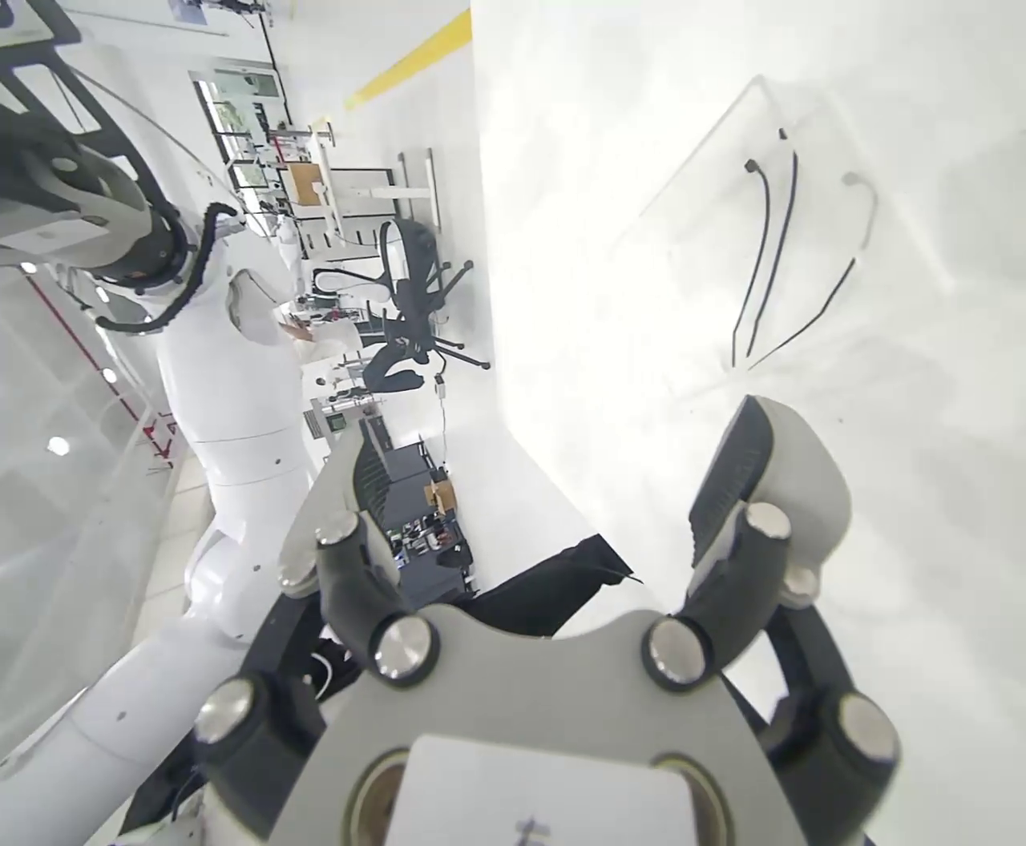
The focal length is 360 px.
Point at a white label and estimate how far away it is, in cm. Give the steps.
Position in the image: (465, 791)
Edges: (400, 790), (688, 790)
Apparent size = 688 − 400 = 288 px
True size ≈ 3.7 cm
Distance from the camera = focal length × true size / apparent size = 360 × 3.7 / 288 = 4.6 cm
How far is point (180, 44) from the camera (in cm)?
425.6
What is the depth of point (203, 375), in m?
0.308
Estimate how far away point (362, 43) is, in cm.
286.4
